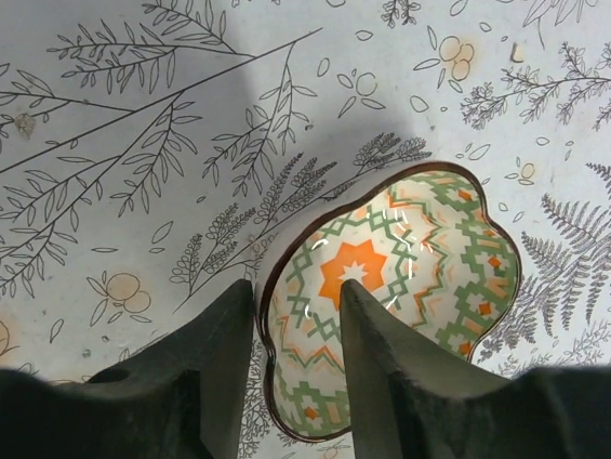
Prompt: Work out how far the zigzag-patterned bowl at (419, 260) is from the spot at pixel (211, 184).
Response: 8.7 centimetres.

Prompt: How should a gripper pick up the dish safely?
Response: Pinch its rim gently but firmly and keep it level while lifting, as it may be breakable.

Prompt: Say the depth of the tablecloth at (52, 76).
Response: 12.4 centimetres.

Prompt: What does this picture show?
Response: A dark gripper is at a wavy-edged dish with an orange and green geometric pattern, on a pale surface printed with leafy branches.

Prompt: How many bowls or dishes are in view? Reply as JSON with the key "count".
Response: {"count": 1}

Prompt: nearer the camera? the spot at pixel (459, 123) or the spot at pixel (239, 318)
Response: The spot at pixel (239, 318).

